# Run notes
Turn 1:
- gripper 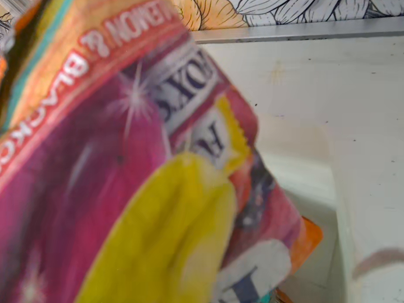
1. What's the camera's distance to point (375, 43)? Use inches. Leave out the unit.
18.3
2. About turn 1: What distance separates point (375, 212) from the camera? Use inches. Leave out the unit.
15.7
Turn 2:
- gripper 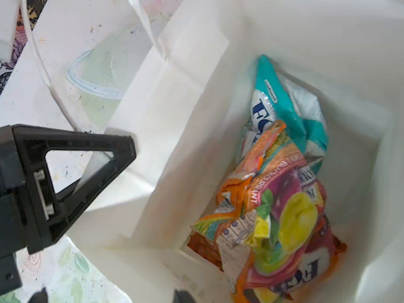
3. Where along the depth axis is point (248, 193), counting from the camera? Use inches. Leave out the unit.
9.3
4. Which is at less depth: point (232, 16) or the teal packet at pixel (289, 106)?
point (232, 16)
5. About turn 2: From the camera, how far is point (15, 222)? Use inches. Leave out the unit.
4.8
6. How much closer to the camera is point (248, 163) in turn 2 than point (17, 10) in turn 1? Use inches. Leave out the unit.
13.7
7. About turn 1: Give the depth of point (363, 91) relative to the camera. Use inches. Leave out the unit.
17.6
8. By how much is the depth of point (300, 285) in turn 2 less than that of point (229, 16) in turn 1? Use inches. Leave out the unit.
11.3
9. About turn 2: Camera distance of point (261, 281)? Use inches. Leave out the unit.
9.3
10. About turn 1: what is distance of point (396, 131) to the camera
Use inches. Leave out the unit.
16.6
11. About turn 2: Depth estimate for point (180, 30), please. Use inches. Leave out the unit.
7.7
